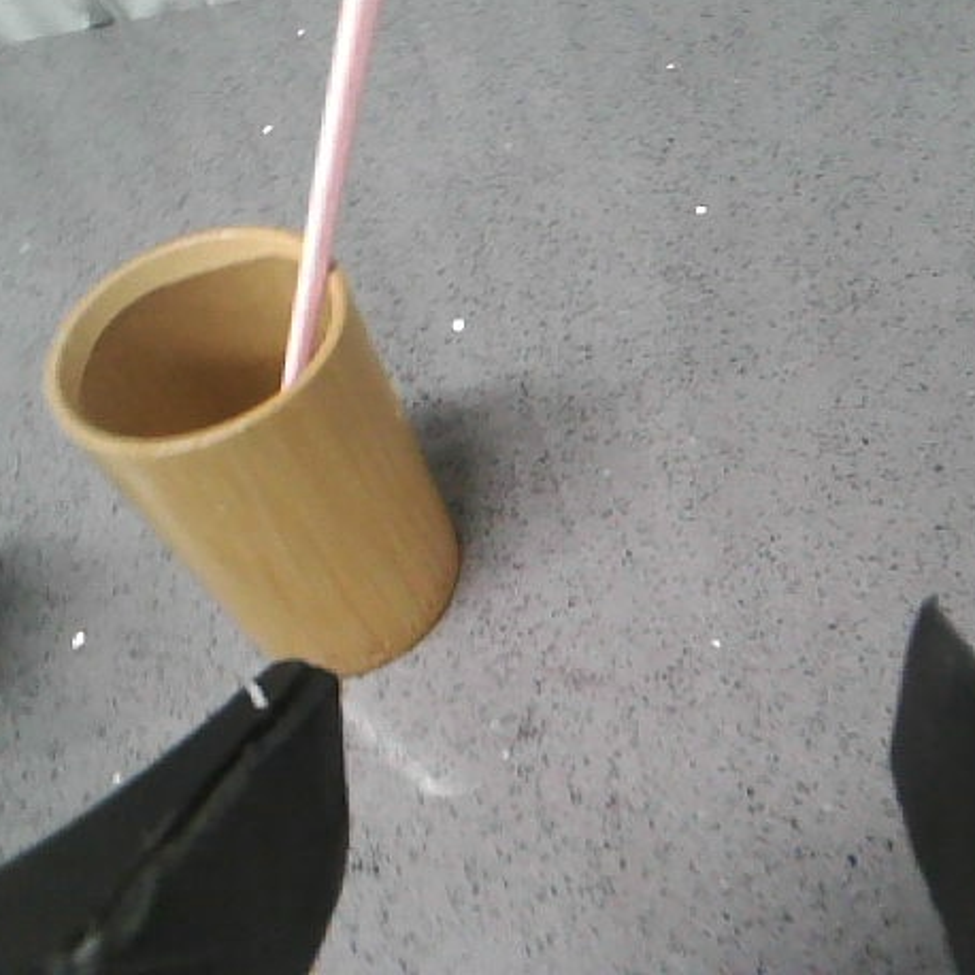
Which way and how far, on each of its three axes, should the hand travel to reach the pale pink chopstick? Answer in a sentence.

For the jaws to reach the pale pink chopstick, they need to travel 60 mm to the left, 59 mm up and 148 mm forward.

